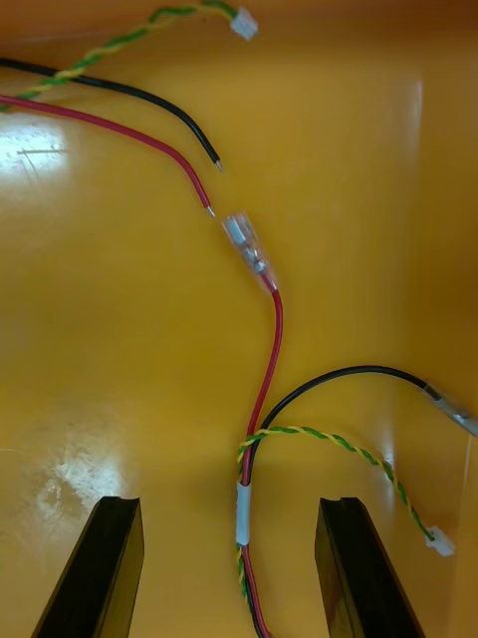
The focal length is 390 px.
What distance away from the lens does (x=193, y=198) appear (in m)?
0.107

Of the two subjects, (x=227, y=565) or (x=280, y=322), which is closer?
(x=280, y=322)

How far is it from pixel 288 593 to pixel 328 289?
114 millimetres

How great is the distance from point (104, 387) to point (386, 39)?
122mm

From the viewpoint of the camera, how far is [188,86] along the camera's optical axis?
99 millimetres

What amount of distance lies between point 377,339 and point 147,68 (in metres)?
0.096

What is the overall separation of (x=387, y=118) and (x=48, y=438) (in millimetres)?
139

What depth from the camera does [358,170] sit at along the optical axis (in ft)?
0.340

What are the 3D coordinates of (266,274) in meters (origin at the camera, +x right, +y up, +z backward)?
(0.010, 0.012, -0.109)

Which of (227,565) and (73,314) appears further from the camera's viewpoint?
(227,565)

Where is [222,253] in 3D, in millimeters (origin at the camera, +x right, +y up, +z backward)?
(-2, 18, -110)

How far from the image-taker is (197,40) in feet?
0.315

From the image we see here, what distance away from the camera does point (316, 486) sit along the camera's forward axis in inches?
5.12

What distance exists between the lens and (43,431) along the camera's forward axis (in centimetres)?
12.8

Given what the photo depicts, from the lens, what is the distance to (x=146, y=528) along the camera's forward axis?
137mm

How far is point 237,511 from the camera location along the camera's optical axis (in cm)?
13.1

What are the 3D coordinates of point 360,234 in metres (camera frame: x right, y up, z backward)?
(0.036, 0.023, -0.108)

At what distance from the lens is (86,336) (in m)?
0.119

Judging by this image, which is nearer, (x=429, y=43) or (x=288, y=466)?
(x=429, y=43)

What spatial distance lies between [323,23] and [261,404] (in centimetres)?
10.3

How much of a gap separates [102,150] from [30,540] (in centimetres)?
13.6
